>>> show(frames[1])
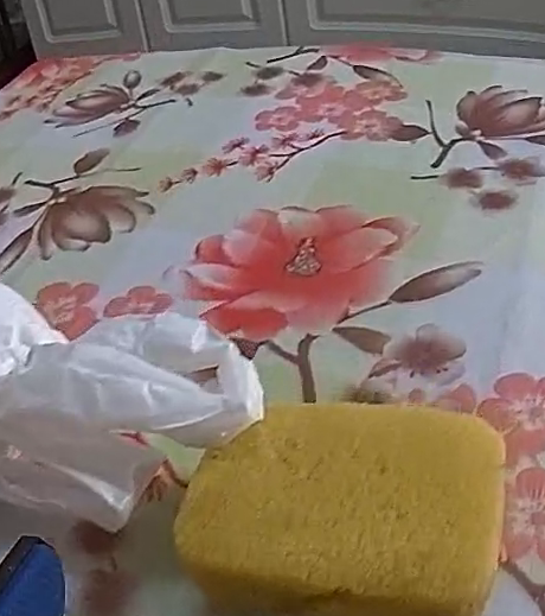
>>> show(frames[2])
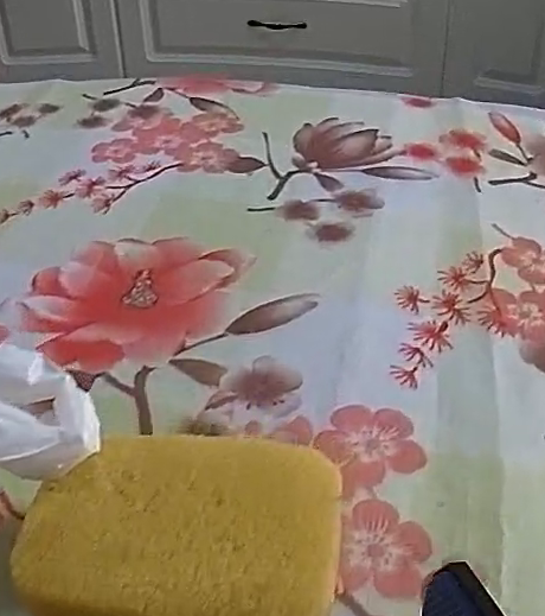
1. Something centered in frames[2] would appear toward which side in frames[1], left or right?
Right
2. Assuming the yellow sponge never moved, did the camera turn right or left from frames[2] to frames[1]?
Left
